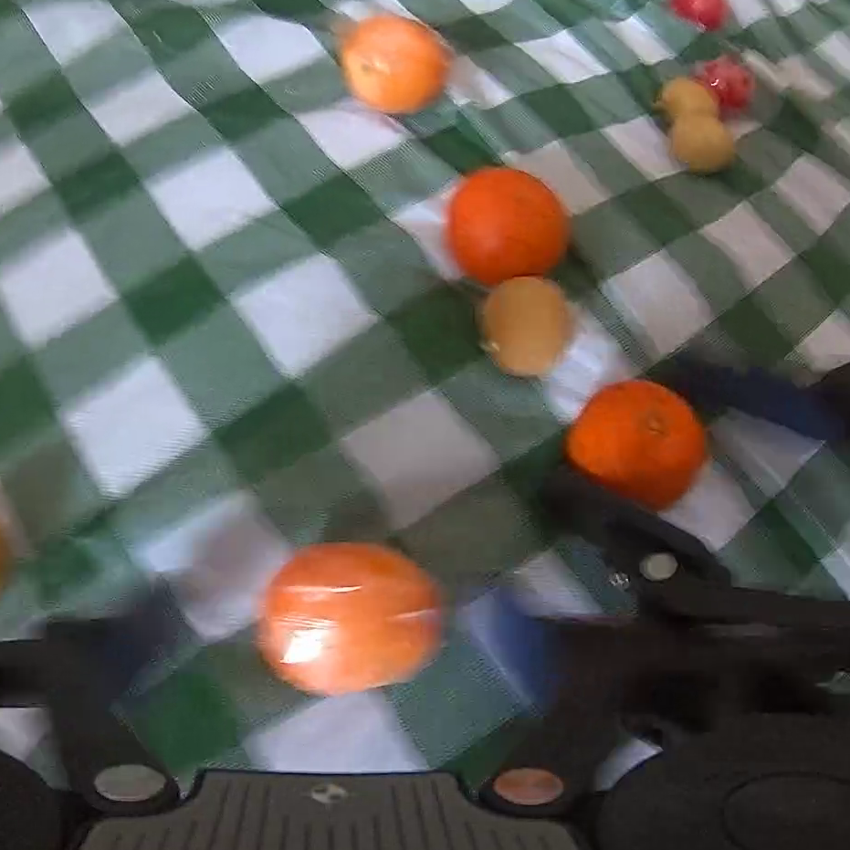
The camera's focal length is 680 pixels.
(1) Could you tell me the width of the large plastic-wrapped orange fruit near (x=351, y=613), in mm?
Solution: 39 millimetres.
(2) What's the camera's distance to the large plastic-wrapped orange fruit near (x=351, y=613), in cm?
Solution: 13.7 centimetres.
